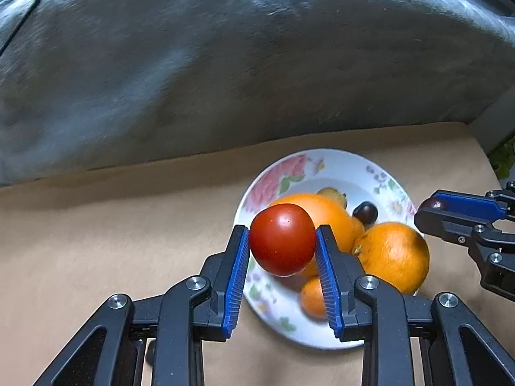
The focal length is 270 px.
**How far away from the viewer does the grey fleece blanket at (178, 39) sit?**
13.7 centimeters

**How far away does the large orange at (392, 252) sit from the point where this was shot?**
17.6 centimeters

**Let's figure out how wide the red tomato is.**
2.9 centimeters

